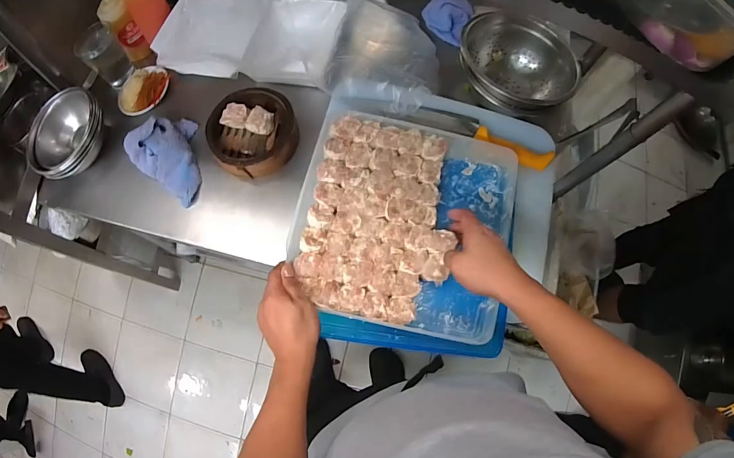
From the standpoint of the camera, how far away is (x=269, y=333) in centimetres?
48.9

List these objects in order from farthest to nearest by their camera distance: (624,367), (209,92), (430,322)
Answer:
1. (209,92)
2. (430,322)
3. (624,367)

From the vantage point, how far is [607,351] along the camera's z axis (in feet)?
1.128

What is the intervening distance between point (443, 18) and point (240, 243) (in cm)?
56.0

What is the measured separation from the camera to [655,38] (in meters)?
0.231

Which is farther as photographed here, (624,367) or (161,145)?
(161,145)

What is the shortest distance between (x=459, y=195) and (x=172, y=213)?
480 mm

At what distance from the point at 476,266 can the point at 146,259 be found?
1.072 metres

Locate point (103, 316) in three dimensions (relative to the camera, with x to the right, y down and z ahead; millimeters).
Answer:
(-1086, 330, 1366)

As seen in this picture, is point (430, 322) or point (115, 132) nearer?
point (430, 322)

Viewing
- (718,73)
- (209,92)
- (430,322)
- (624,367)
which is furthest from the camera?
(209,92)

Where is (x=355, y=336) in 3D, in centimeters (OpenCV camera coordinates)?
(-1.7, 15.2, 55.6)

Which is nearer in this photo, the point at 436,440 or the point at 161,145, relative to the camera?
the point at 436,440

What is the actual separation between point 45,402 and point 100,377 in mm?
376

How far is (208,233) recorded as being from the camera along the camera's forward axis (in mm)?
627

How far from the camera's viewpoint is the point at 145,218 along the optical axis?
2.065ft

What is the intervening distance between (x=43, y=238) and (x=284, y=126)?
590mm

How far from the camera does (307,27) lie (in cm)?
69.9

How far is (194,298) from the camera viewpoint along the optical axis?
4.625ft

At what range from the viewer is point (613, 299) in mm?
1085

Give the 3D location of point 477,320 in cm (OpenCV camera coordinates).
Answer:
(15.9, 13.0, 55.6)

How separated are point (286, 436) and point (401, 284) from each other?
9.88 inches

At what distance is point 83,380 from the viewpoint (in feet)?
4.182
